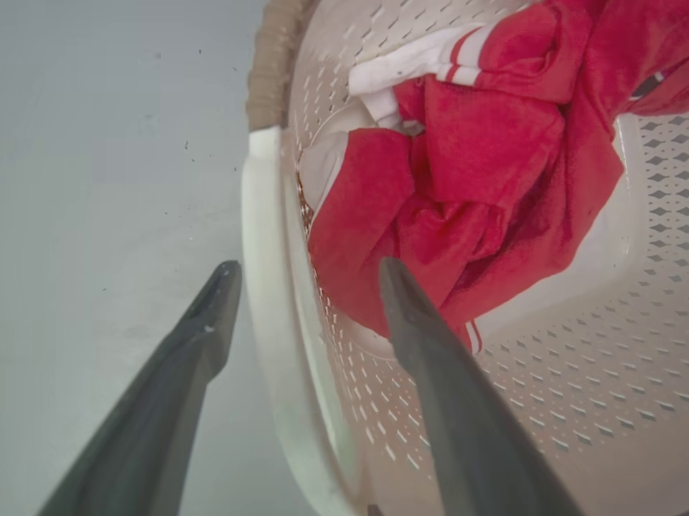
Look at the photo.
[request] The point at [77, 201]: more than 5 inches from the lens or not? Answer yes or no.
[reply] Yes
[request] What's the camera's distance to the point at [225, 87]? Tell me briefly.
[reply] Depth: 9.4 inches.
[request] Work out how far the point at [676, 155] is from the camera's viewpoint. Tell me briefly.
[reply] Somewhere near 10.1 inches.
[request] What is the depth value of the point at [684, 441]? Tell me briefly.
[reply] Looks like 7.2 inches.
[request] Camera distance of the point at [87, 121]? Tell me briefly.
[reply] I'd estimate 9.1 inches.
